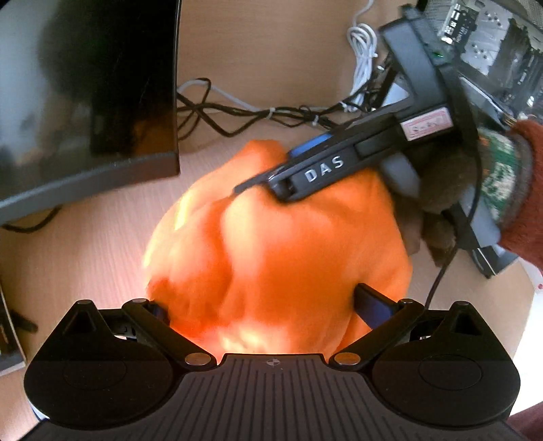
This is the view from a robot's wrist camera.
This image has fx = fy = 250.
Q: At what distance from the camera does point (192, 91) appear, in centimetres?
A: 26.0cm.
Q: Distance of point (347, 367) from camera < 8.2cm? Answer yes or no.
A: Yes.
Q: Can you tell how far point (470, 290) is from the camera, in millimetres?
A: 257mm.
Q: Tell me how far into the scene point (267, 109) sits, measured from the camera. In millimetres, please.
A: 349mm.
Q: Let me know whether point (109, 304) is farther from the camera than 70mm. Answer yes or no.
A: Yes.
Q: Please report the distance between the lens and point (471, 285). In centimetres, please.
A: 26.3cm.
